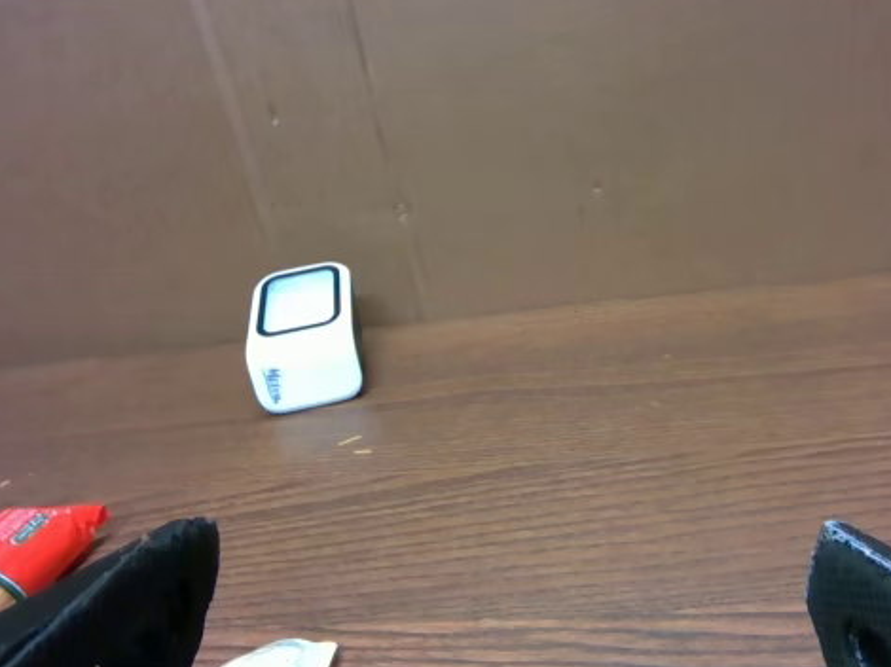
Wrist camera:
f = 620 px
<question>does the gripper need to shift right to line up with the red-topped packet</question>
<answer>no</answer>
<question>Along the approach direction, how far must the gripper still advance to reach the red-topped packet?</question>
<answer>19.2 centimeters</answer>
